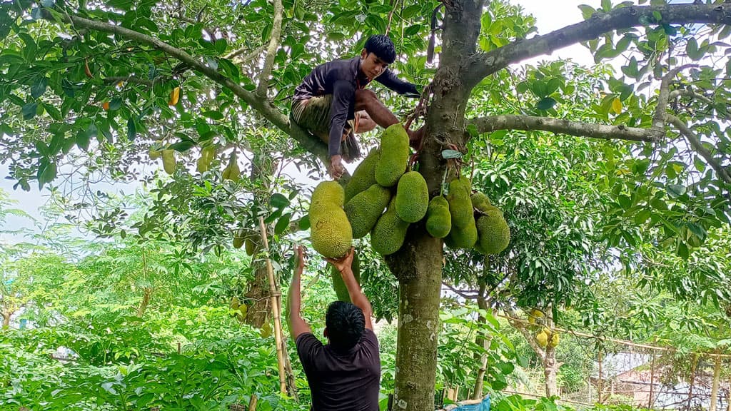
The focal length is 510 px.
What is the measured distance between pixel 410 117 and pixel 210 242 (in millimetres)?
1667

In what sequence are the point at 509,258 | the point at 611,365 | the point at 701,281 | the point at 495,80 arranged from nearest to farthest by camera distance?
the point at 495,80 < the point at 701,281 < the point at 509,258 < the point at 611,365

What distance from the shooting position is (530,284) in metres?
4.25

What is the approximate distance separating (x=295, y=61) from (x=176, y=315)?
202 centimetres

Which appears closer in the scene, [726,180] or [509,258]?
[726,180]

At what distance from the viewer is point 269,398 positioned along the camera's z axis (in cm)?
176

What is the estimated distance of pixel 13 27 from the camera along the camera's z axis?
1429mm

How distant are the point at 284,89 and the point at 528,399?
1.73 metres

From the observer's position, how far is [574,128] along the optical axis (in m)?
1.62

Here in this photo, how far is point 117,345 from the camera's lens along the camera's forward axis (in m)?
2.65

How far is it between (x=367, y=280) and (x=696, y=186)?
2.57 meters

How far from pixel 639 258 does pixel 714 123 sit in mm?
3105

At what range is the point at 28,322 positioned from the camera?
22.2 ft

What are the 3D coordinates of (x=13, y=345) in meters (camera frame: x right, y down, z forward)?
(-1.79, 0.71, 2.59)

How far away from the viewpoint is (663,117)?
5.46 ft

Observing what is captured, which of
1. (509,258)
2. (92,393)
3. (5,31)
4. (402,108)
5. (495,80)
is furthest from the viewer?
(509,258)

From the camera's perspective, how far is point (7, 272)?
7.24 m

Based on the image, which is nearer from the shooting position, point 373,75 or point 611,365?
point 373,75

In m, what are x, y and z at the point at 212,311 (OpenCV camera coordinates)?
(-0.88, 0.61, 2.92)

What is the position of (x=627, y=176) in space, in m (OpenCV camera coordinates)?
(1.35, -0.15, 2.63)

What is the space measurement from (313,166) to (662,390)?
8282 mm

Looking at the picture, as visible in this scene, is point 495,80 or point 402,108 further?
point 402,108

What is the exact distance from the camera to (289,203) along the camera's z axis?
174cm
